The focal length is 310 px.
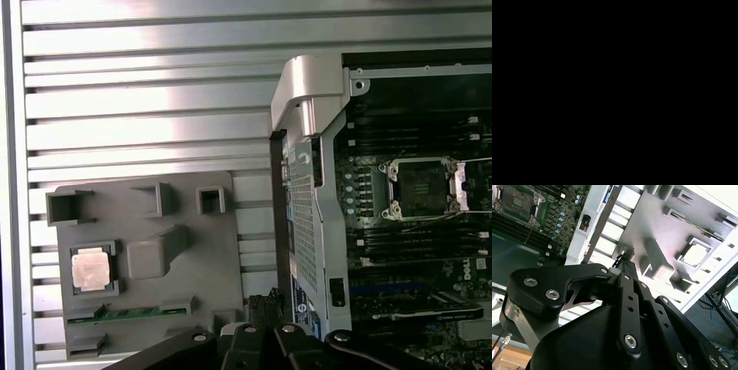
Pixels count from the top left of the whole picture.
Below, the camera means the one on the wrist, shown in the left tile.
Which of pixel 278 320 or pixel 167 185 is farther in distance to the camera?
pixel 167 185

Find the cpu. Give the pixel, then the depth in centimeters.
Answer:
(90, 270), 35.3 centimeters

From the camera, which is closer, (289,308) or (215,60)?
(289,308)

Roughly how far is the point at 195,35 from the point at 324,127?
25.5 cm

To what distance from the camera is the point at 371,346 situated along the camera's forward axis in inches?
4.13

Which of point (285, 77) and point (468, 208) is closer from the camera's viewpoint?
point (285, 77)

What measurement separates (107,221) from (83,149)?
0.097 metres

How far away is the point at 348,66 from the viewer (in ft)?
0.712

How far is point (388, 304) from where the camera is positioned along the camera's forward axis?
311 millimetres

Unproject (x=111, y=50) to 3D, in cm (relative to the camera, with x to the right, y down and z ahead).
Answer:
(-17.0, -17.6, 38.4)

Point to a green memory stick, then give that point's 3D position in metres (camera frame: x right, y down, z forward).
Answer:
(126, 313), at (-0.140, 0.147, 0.358)

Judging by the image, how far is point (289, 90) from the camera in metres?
0.227

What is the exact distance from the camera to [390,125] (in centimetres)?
36.6

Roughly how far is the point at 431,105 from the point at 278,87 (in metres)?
0.195

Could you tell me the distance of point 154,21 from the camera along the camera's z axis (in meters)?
0.388

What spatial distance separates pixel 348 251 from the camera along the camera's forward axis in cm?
36.0

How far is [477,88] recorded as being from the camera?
263mm

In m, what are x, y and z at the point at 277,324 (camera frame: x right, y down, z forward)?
(0.014, 0.059, 0.133)

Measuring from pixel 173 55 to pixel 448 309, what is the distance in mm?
417
